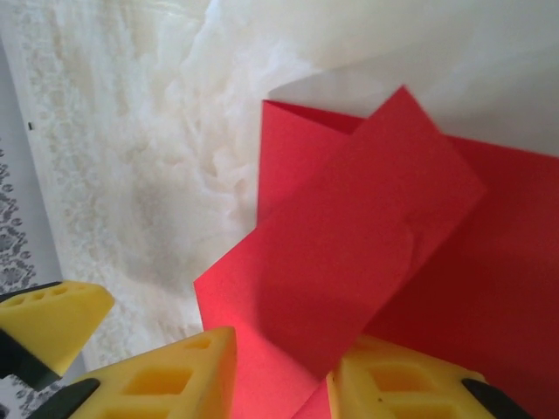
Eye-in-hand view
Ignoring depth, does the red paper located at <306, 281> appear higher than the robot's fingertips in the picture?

Yes.

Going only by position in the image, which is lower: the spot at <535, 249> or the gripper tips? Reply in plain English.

The gripper tips are lower in the image.

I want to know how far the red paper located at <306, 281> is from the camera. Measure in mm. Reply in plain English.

Somewhere near 79 millimeters.

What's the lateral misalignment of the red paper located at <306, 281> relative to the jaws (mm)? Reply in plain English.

Probably 5 millimeters right.

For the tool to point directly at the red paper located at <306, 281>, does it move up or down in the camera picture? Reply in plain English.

It's up.

